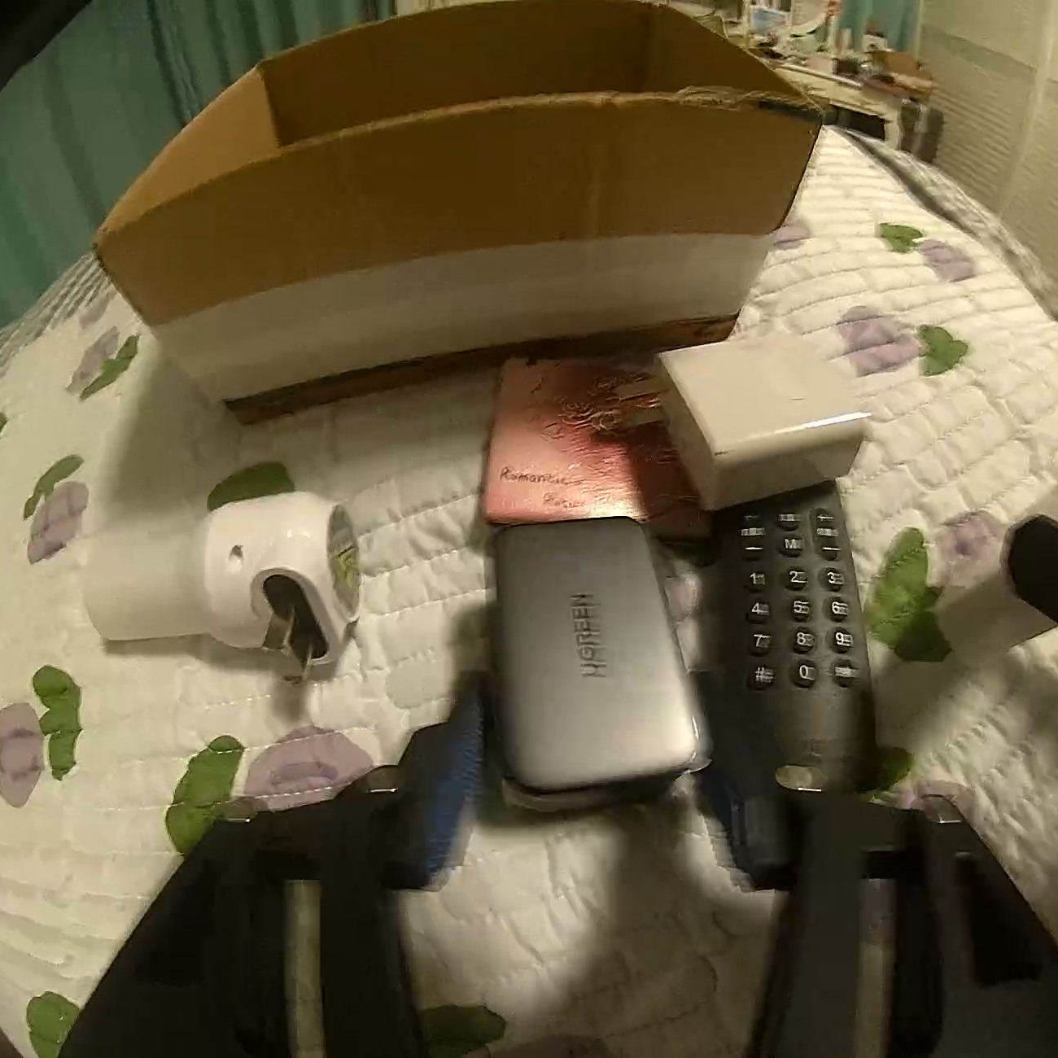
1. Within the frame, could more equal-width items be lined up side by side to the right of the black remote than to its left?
no
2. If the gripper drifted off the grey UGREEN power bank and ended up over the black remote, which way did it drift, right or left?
right
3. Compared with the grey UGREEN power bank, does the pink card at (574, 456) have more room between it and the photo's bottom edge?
yes
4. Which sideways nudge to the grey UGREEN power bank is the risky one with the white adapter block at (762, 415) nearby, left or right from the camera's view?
right
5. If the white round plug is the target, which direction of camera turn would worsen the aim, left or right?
right
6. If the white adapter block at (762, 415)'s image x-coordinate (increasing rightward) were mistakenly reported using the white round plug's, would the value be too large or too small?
too small
